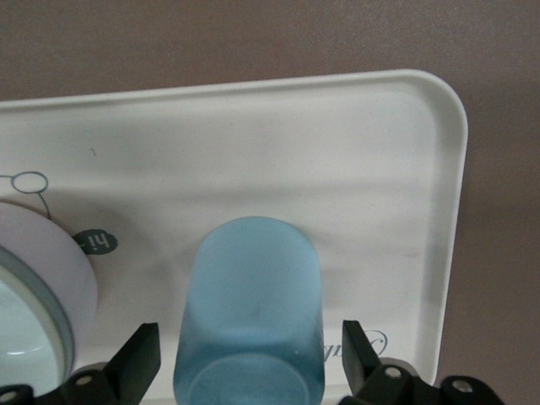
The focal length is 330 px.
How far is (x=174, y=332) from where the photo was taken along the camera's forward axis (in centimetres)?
20.5

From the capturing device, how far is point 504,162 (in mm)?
176

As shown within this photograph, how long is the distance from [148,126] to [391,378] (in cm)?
15.0

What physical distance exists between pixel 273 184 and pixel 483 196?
4.68 inches

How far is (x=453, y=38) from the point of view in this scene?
154 mm

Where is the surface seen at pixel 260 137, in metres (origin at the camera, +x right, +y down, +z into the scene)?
(-0.006, -0.035, 0.166)

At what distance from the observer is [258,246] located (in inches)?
6.09

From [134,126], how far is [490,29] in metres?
0.178

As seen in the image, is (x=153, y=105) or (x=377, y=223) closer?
(x=153, y=105)

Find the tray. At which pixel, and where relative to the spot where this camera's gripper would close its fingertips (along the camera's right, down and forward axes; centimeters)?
(439, 170), offset (9.9, -8.2, 0.9)

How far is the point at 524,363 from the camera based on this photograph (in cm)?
22.6

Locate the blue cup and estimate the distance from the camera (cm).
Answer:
[251, 308], 11.9 cm

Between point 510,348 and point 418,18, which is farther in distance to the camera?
point 510,348

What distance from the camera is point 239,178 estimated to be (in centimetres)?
17.3

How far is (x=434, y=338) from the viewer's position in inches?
8.32

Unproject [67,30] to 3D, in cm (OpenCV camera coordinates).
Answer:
(-9.4, -8.0, 14.9)

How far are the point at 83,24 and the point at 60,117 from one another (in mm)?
45

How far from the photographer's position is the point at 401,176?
17.5 cm

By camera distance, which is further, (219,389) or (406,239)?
(406,239)
